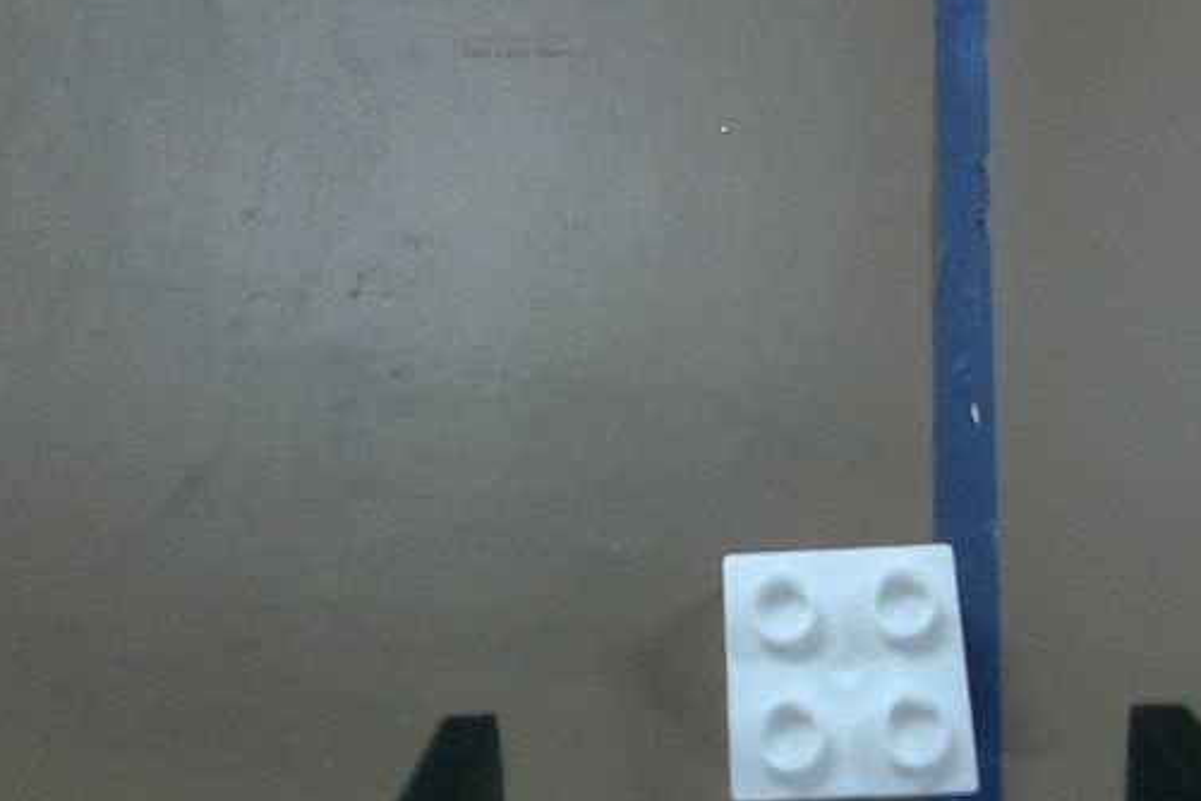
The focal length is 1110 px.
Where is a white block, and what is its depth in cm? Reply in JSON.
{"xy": [847, 658], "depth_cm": 14.7}
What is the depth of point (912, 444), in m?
0.18
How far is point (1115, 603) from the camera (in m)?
0.17
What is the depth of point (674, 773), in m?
0.16
